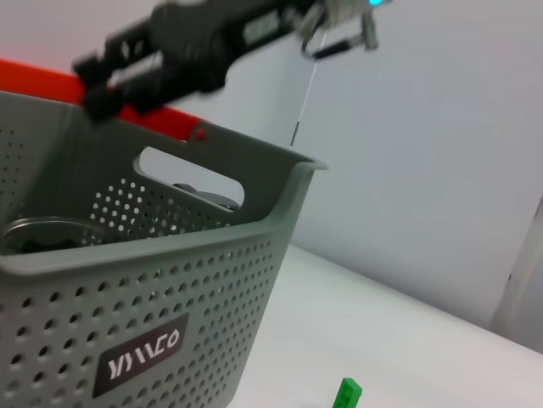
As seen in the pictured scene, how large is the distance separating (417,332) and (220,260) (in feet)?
1.51

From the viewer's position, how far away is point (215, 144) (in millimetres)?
418

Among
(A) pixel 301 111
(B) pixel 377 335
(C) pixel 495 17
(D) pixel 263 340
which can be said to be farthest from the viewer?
(A) pixel 301 111

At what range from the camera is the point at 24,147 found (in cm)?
42.4

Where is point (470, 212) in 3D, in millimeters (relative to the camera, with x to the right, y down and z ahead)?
(303, 7, 773)

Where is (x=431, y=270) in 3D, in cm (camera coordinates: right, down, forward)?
(25.5, 9.8, 80.1)

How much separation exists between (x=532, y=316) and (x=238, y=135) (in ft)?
1.88

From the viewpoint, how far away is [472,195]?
0.77 m

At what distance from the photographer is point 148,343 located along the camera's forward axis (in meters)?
0.23

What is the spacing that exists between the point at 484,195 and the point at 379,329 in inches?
11.13

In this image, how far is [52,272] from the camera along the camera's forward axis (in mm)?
161

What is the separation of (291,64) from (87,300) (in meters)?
0.66

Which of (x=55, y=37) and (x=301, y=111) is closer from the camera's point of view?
(x=55, y=37)

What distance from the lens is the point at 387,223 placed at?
82.2 centimetres

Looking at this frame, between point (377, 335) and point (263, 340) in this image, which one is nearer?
point (263, 340)

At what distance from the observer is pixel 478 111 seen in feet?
2.48

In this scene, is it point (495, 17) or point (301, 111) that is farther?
point (301, 111)

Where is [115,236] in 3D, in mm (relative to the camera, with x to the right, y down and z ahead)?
(-132, 26, 456)

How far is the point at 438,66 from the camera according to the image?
773mm

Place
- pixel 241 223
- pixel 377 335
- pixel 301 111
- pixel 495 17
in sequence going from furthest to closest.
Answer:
pixel 301 111 > pixel 495 17 > pixel 377 335 > pixel 241 223

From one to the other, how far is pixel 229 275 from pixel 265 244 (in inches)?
1.62

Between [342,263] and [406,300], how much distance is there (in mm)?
126

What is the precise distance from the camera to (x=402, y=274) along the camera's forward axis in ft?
2.69
